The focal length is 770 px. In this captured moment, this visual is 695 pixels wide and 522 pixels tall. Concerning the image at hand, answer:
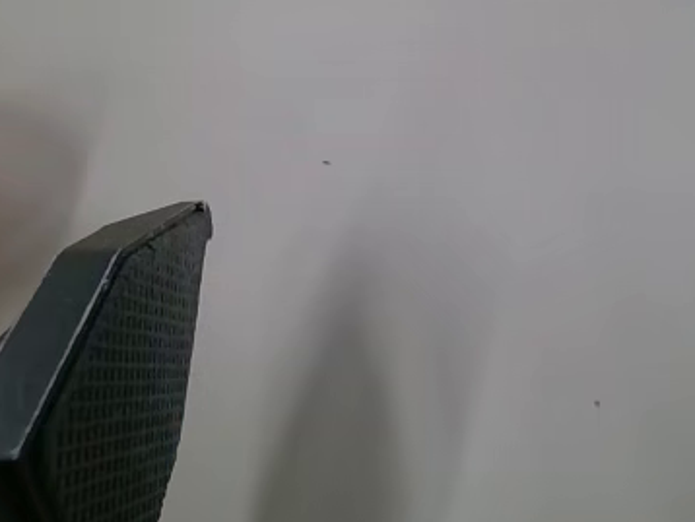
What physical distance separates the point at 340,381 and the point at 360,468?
15 millimetres

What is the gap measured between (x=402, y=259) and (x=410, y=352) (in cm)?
1.9

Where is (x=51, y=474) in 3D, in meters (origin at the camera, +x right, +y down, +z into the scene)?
(-0.022, 0.016, 0.061)

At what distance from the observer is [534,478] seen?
0.422 feet

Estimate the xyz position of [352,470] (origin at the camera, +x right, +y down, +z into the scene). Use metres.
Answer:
(0.001, 0.033, 0.126)

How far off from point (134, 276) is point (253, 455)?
5.8 centimetres

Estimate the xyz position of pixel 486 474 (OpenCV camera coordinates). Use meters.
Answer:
(0.023, 0.035, 0.129)

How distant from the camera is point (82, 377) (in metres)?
0.065

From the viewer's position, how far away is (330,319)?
0.140 metres

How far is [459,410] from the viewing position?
0.134m

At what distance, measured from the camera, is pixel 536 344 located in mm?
141

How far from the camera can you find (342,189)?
6.08 inches

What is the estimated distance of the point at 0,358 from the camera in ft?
0.213

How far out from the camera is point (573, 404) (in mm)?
136

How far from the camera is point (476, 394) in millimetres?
136
